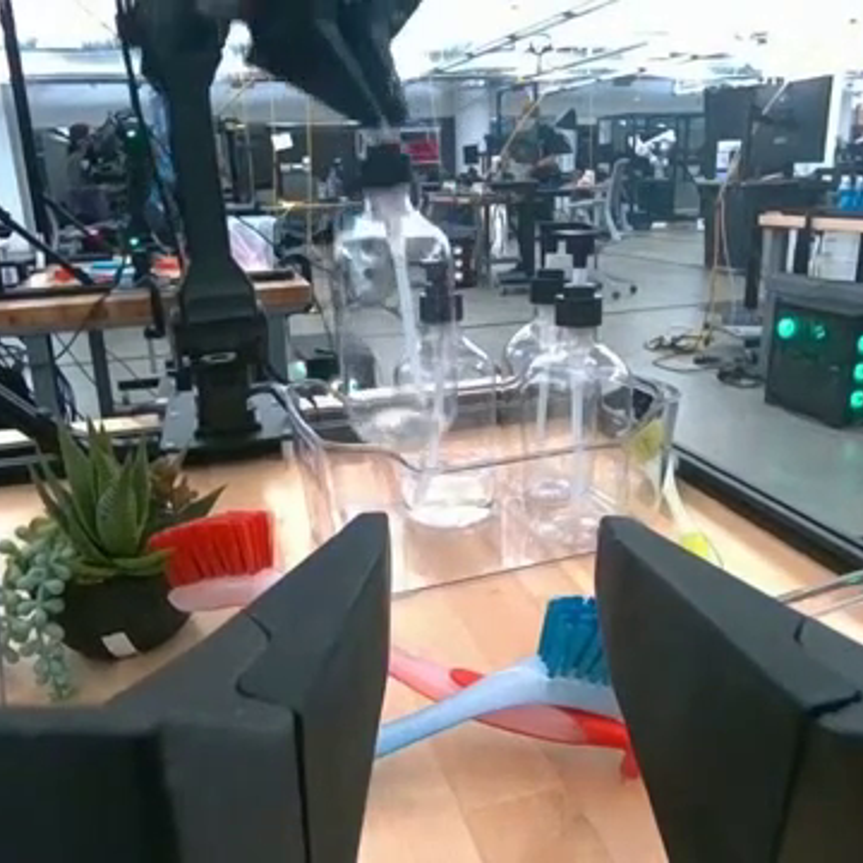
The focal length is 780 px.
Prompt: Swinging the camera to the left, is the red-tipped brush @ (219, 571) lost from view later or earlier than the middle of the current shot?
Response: later

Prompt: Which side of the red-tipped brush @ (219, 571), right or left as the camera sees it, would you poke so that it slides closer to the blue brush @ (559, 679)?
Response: left

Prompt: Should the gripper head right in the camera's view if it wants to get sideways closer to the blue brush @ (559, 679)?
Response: yes

